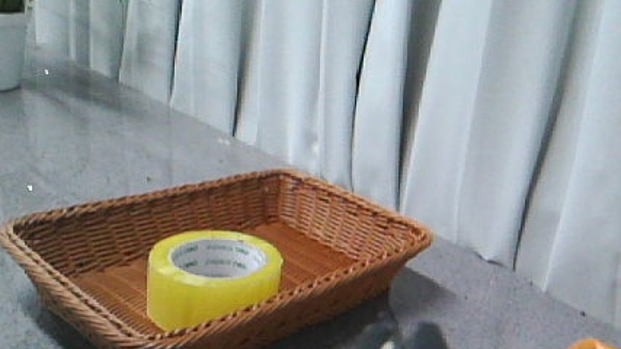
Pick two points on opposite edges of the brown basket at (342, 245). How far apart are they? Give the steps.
Real size ≈ 33.7 cm
Edges: (51, 308), (430, 236)
Size in the image = √((430 − 51)² + (308 − 236)²) = 386 px
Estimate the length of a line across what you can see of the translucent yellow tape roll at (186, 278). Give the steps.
Real size ≈ 11.0 cm
Edges: (147, 292), (276, 249)
Size in the image = √((276 − 147)² + (292 − 249)²) = 136 px
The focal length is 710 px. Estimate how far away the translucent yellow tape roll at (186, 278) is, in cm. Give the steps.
Distance = focal length × real size ÷ size in the image = 710 × 11.0 ÷ 136 = 57.4 cm
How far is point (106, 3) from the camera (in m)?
1.321
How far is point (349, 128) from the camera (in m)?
0.952
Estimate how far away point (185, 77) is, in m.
1.187
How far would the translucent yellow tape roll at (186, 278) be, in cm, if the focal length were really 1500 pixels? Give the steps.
Distance = focal length × real size ÷ size in the image = 1500 × 11.0 ÷ 136 = 121.3 cm
